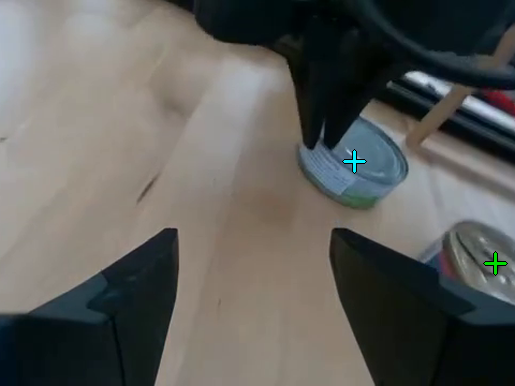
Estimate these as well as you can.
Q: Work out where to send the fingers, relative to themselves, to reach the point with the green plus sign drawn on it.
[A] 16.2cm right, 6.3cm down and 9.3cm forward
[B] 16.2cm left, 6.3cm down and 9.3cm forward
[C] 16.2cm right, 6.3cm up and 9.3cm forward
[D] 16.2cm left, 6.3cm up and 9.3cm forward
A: A
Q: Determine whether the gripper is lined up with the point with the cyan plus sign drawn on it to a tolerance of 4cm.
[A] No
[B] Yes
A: A
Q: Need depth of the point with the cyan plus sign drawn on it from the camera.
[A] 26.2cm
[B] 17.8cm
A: A
